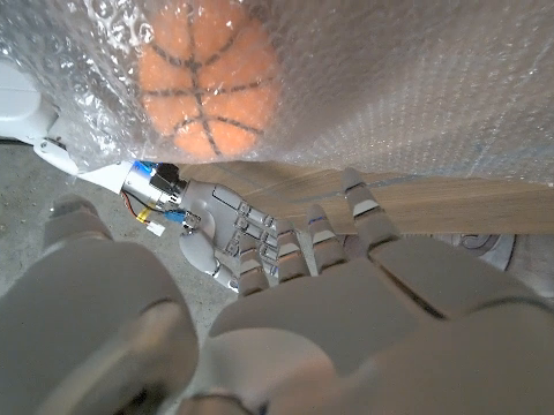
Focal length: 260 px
**Question:** Please report the distance between the lens and point 16,269. A rough figure will do. Tell me briefly.
**Answer:** 54 centimeters from the camera.

**Question:** Depth to point 523,254, please. A rough figure will do. Tell me briefly.
**Answer:** Around 49 centimeters.

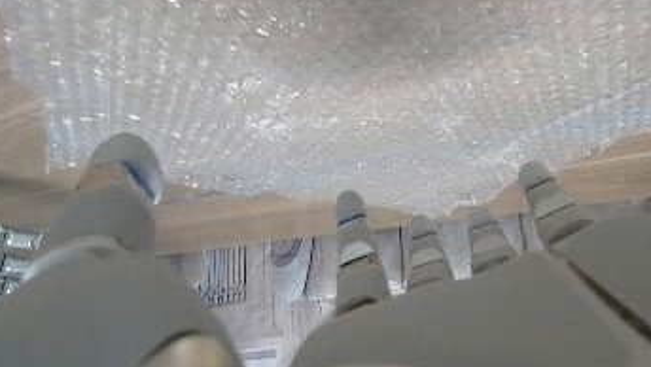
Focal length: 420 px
**Question:** Please report the distance between the lens and point 415,167. A rough figure will do. Tell me briefly.
**Answer:** 41 centimeters from the camera.

**Question:** Depth to point 445,57, please. A rough figure will do. Tell me briefly.
**Answer:** Around 25 centimeters.

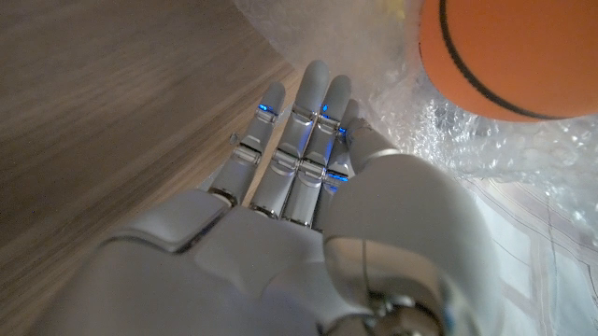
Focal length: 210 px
**Question:** Please report the distance between the lens and point 282,72. A rough figure will do. Tell me briefly.
**Answer:** 28 centimeters from the camera.

**Question:** Depth to point 301,113, please. A rough figure will do. Tell me briefly.
**Answer:** Around 12 centimeters.

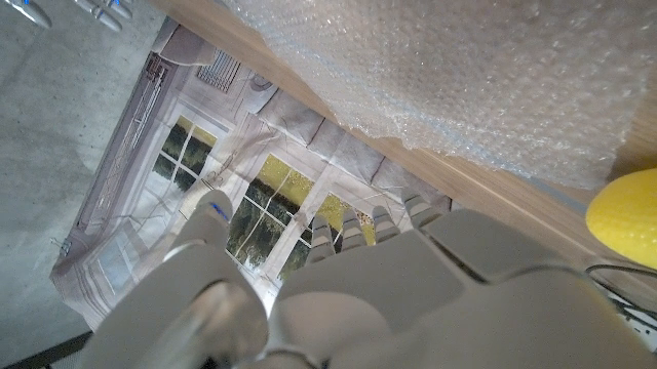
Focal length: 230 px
**Question:** Please report the distance between the lens and point 224,70. A rough figure will do. Tell me briefly.
**Answer:** 70 centimeters from the camera.

**Question:** Depth to point 548,107, please. A rough figure will do. Tell me briefly.
**Answer:** Around 16 centimeters.

